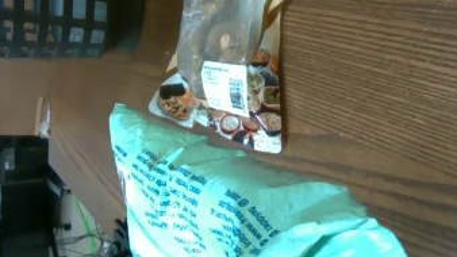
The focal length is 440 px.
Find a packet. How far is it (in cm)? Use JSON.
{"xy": [223, 242], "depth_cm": 9.3}
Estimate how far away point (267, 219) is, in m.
0.084
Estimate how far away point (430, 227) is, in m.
0.252
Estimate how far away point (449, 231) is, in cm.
24.3
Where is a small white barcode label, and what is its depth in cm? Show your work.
Location: (223, 84)
Opposite edges: (225, 64), (225, 111)
Size in the image = 111 - 64 = 47 px
Physical size ≈ 3.8 cm
Depth = focal length × physical size / size in the image = 440 × 3.8 / 47 = 35.6 cm
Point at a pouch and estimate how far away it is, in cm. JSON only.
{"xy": [229, 34], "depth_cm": 33.9}
